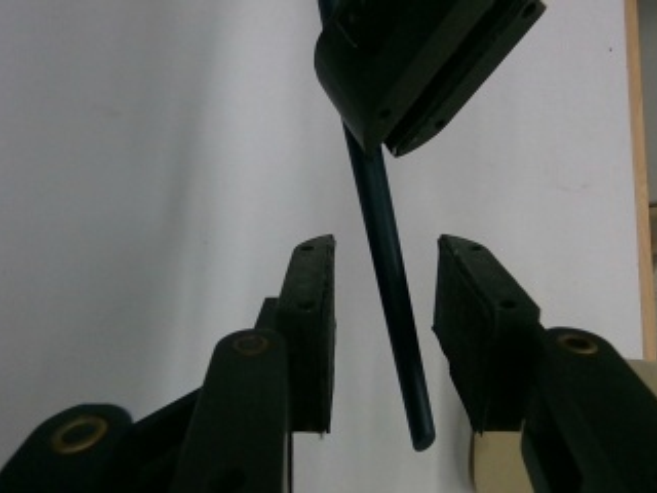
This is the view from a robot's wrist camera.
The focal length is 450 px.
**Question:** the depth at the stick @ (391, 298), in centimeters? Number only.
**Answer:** 9.6

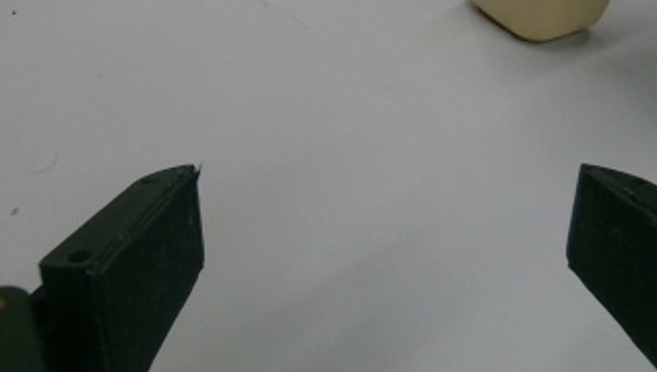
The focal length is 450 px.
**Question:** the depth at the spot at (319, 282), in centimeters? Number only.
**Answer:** 18.0

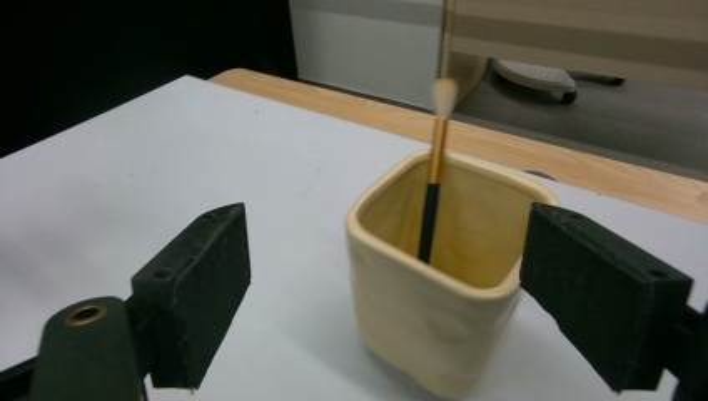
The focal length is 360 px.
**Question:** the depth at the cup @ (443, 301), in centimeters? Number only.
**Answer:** 14.3

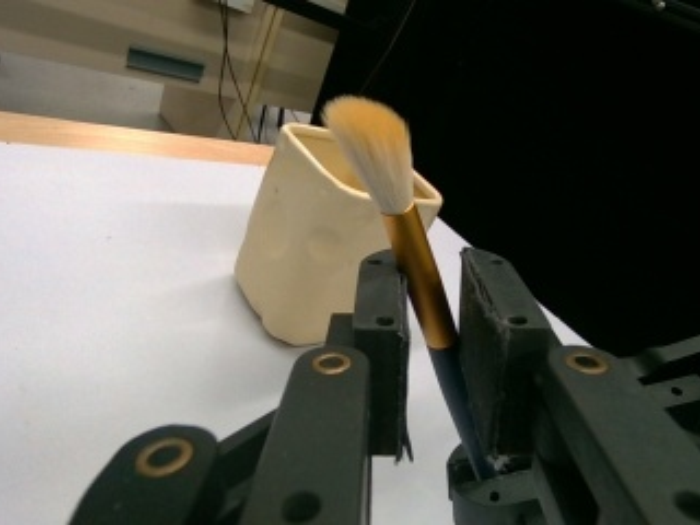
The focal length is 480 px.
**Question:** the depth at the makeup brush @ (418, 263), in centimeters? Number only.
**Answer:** 9.8

